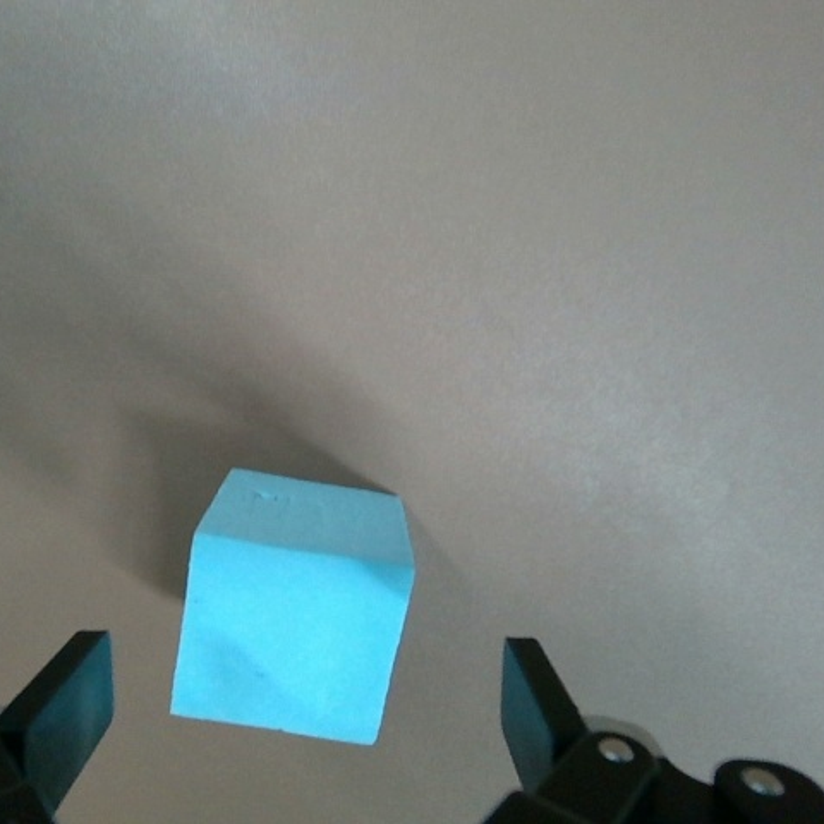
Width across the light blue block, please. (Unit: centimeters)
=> 6.0 cm.
